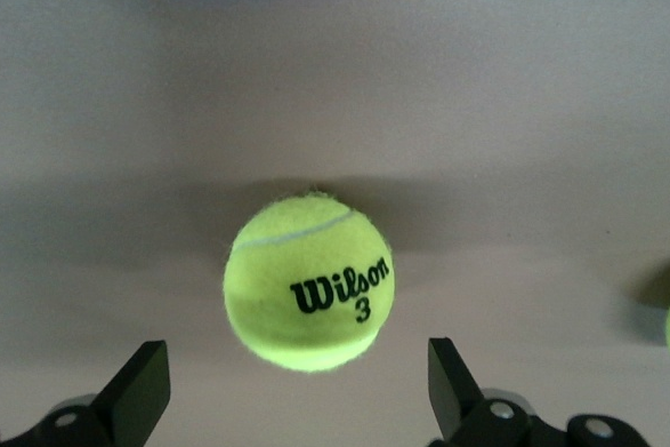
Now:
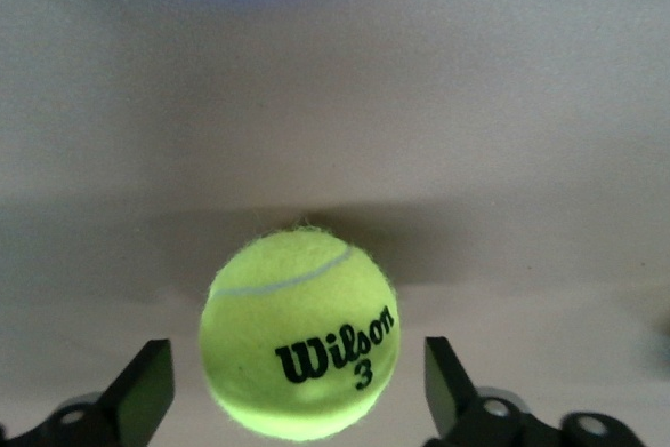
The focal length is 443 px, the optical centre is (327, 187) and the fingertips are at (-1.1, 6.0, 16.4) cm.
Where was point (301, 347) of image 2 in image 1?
[311, 284]
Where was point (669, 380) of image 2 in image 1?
[637, 342]
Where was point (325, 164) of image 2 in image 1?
[331, 140]
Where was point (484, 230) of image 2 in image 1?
[468, 199]
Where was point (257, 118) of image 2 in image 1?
[273, 100]
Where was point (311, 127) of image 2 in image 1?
[319, 108]
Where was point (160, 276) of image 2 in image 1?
[185, 239]
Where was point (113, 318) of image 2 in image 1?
[141, 278]
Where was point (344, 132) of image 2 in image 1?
[347, 112]
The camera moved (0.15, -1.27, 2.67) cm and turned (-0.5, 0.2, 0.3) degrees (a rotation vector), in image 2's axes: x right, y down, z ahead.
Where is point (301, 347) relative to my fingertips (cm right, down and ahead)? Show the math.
Same point in image 1: (311, 284)
Lens distortion: small
Corrected for the turn = (311, 284) rotated by (0.5, -0.2, -0.3) degrees = (310, 280)
Shift in y = 280 - 347 = -67 px
Pixels from centre = 280 - 187 = 93 px
Depth = (focal length · move down - pixels from centre · move ahead) / shift = (443 · (-1.27) - 93 · 2.67) / (-67) = (-562.61 - 248.31) / (-67) = -810.92 / (-67) = 12.1 cm
Right of the camera = (x - centre x) · depth / focal length = (301 - 327) · 12.1 / 443 = -0.7 cm
Down from the camera = (y - centre y) · depth / focal length = (347 - 187) · 12.1 / 443 = 4.4 cm
Offset = (right, down, depth) - fingertips = (-0.7, 4.4, 12.1) - (-1.1, 6.0, 16.4) = (0.4, -1.6, -4.3) cm
Would closing now pinch that exact spot? no
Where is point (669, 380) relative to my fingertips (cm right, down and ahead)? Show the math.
Same point in image 1: (637, 342)
Lens distortion: small
Corrected for the turn = (637, 342) rotated by (0.5, -0.2, -0.3) degrees = (635, 336)
Shift in y = 336 - 380 = -44 px
Pixels from centre = 336 - 187 = 149 px
Depth = (focal length · move down - pixels from centre · move ahead) / shift = (443 · (-1.27) - 149 · 2.67) / (-44) = (-562.61 - 397.83) / (-44) = -960.44 / (-44) = 21.8 cm
Right of the camera ≈ 17.0 cm
Down from the camera ≈ 9.6 cm
Offset = (right, down, depth) - fingertips = (17.0, 9.6, 21.8) - (-1.1, 6.0, 16.4) = (18.1, 3.6, 5.4) cm
Would closing now pinch that exact spot? no
